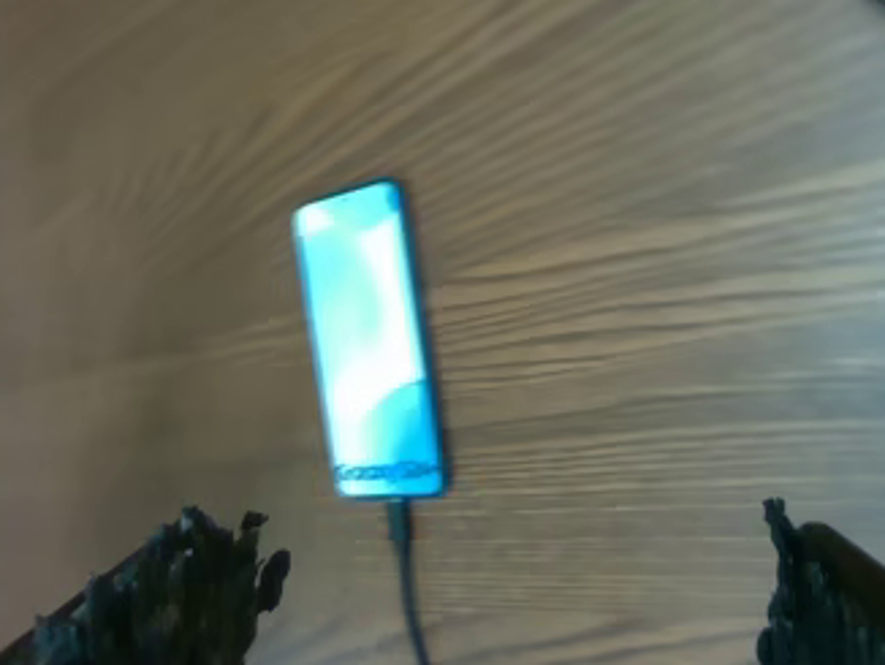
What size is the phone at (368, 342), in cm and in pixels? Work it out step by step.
Actual span: about 15.5 cm
Opposite edges: (345, 190), (391, 494)
Apparent span = sqrt((391 - 345)^2 + (494 - 190)^2) = 307 px
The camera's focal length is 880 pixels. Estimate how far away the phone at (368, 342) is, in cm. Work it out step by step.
Distance from the camera = focal length * actual span / apparent span = 880 * 15.5 / 307 = 44.4 cm
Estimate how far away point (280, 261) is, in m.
0.50
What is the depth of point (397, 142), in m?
0.45
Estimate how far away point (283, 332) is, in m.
0.50
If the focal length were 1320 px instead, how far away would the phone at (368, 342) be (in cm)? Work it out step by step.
Distance from the camera = focal length * actual span / apparent span = 1320 * 15.5 / 307 = 66.6 cm
